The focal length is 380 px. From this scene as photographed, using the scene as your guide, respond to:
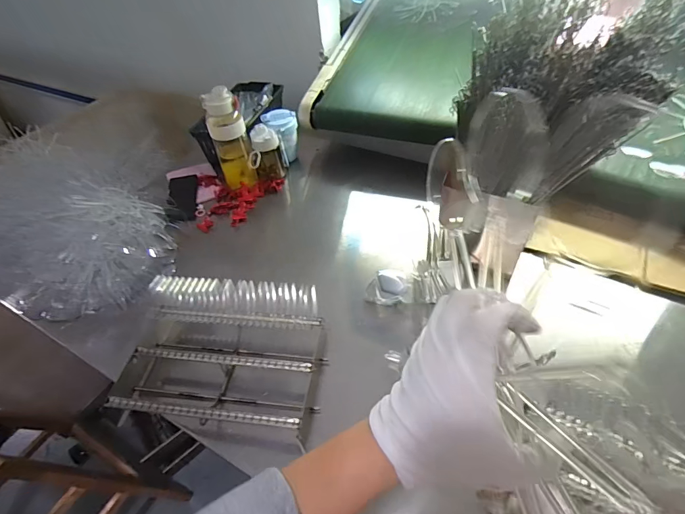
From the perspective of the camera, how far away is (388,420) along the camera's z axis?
10.32 inches

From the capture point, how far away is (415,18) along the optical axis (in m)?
1.178

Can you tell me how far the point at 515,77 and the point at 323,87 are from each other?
68.2cm

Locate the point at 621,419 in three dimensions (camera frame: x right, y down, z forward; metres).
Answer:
(0.296, 0.173, 0.407)

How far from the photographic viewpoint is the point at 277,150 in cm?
101.7

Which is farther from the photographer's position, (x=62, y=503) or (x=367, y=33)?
(x=367, y=33)

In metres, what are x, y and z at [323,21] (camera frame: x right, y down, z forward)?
(-0.056, -0.709, 1.154)

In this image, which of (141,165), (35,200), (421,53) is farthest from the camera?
(141,165)

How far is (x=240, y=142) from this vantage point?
0.971 meters

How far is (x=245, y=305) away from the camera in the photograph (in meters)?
0.715

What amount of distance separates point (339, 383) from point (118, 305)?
592 mm

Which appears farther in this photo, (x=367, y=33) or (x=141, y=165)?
(x=141, y=165)

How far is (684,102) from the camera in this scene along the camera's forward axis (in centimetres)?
88.4

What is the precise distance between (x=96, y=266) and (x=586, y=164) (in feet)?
3.009

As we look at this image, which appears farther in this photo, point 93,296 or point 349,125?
point 349,125

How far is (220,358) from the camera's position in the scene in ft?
2.044

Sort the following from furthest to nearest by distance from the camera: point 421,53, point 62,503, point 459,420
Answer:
point 421,53
point 62,503
point 459,420

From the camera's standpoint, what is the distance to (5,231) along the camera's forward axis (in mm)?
761

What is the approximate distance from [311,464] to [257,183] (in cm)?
87.4

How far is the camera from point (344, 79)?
42.97 inches

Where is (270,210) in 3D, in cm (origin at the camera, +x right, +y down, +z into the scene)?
(-20.6, -13.3, 109.9)

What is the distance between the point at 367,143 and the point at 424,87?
0.206 metres

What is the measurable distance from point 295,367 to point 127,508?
0.988 meters
